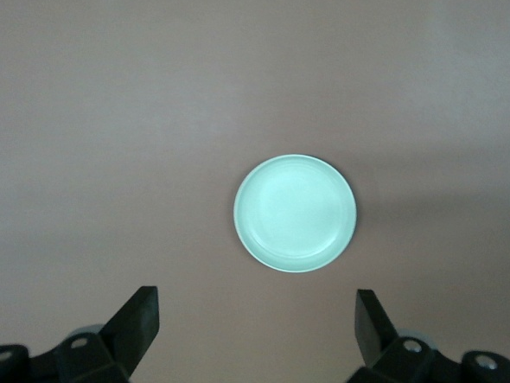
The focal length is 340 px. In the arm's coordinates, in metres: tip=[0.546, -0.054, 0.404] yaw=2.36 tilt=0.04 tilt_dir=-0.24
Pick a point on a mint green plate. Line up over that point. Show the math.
Mint green plate: at (296, 214)
Going straight down, the gripper lands at: (281, 189)
Gap right in the image ≈ 0.023 m
Gap up in the image ≈ -0.043 m
Image right, in the arm's axes = (cos(yaw), sin(yaw)) = (cos(2.36), sin(2.36)) = (-0.710, 0.704)
Image up, in the arm's axes = (-sin(yaw), cos(yaw)) = (-0.704, -0.710)
Move = gap right × image right + gap up × image up = 0.023 × (-0.710, 0.704) + (-0.043) × (-0.704, -0.710) = (0.014, 0.047) m
Goal = tip + move = (0.546, -0.054) + (0.014, 0.047) = (0.560, -0.007) m
Length of the move = √(0.014² + 0.047²) = 0.049 m
Lined up already (within 0.02 m)? 0.049 ≥ 0.02, so no
